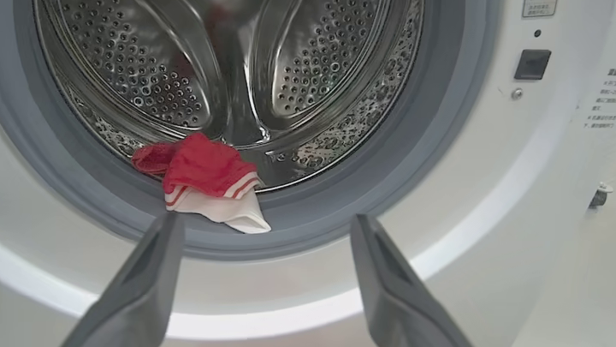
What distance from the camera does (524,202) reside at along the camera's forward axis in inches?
12.53

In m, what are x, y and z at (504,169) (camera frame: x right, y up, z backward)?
(0.144, 0.003, -0.317)

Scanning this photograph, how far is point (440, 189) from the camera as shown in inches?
12.56

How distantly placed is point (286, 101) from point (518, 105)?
1.079 feet

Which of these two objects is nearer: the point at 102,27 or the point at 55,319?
the point at 55,319

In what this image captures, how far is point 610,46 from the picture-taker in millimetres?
261

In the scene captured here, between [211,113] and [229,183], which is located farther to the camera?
[211,113]

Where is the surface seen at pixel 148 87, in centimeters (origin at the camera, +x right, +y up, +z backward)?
(-21.6, 11.4, -54.6)

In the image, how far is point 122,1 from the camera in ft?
1.61

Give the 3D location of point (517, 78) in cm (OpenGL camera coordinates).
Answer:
(13.6, 6.2, -28.0)

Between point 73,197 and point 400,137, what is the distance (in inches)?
8.94

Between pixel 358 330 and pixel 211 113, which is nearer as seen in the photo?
pixel 358 330

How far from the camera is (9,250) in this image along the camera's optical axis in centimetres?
26.5

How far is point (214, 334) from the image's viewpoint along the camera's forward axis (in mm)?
333

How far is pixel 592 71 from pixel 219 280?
0.965 feet

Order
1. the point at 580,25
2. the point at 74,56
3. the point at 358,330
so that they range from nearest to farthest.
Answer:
the point at 580,25 < the point at 358,330 < the point at 74,56

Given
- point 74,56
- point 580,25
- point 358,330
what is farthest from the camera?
point 74,56

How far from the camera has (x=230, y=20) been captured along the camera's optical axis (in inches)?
20.95

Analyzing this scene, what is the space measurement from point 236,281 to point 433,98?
0.653 ft

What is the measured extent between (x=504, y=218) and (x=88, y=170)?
29.6 cm

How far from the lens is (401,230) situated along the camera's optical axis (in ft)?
1.10

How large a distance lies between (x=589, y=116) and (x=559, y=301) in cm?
53.1

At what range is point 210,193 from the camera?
1.087 feet
